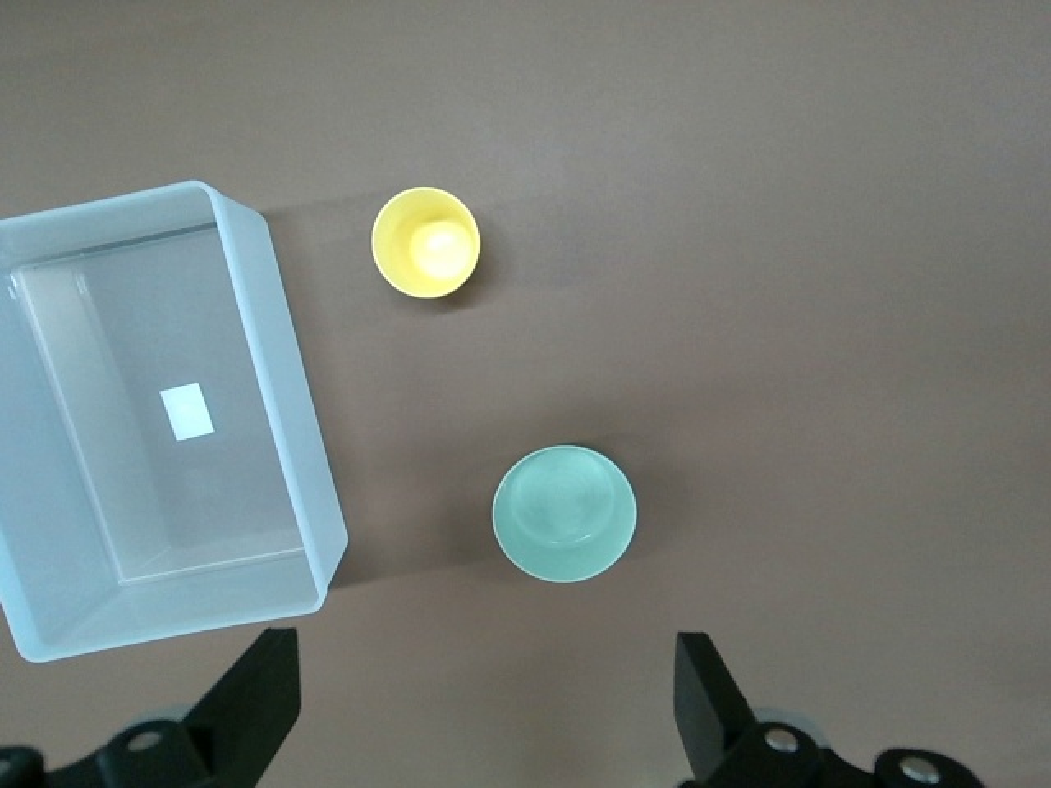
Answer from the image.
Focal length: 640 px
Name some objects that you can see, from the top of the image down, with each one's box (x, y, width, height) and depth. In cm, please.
1. clear plastic bin: [0, 182, 347, 480], 56.7 cm
2. yellow cup: [371, 187, 109, 112], 52.6 cm
3. teal bowl: [493, 445, 144, 138], 57.8 cm

